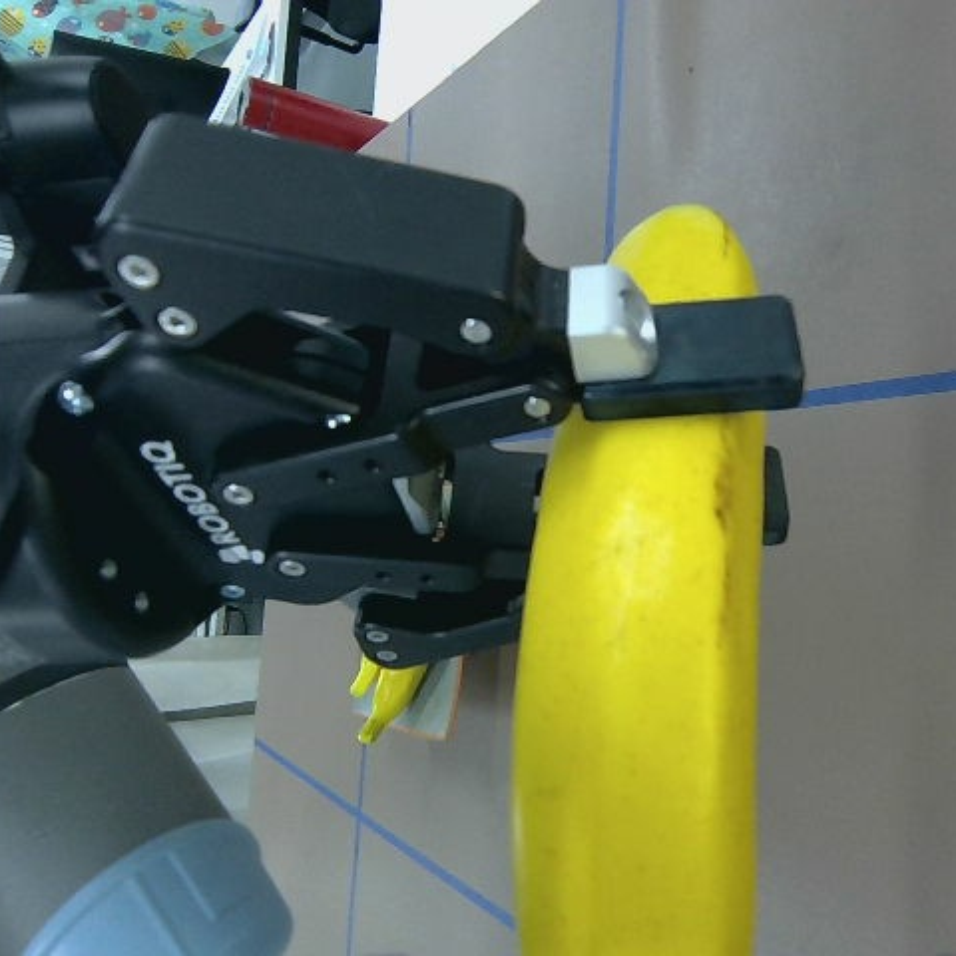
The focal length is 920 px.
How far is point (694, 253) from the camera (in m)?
0.181
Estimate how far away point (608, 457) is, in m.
0.160
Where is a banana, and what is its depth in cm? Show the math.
Pixel: (636, 692)
Opposite edges: (519, 681), (756, 686)
Size in the image = sqrt((756 - 519)^2 + (686 - 681)^2) = 237 px
True size: about 3.9 cm
Distance = focal length * true size / size in the image = 920 * 3.9 / 237 = 15.1 cm
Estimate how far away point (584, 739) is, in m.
0.145
